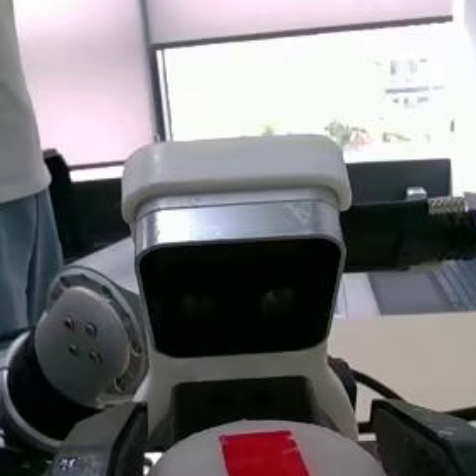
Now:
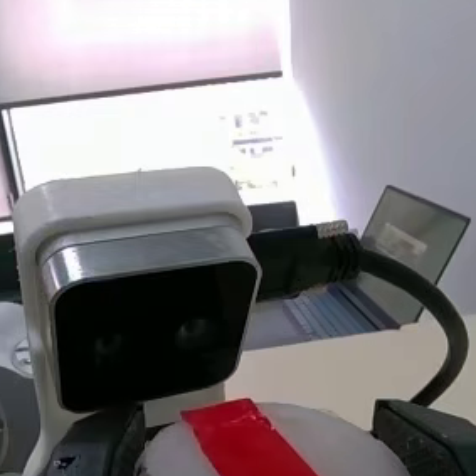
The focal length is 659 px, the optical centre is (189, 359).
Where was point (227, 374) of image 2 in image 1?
moved
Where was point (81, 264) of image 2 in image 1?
moved
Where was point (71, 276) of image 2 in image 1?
moved
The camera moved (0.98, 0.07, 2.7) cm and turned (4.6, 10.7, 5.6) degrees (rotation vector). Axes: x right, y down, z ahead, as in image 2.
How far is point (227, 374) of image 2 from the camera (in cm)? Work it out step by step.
Same point in image 1: it moved, so can't triangulate
Depth ~ 14.2 cm
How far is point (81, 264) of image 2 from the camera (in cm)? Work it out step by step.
Same point in image 1: it moved, so can't triangulate
Depth ~ 11.5 cm
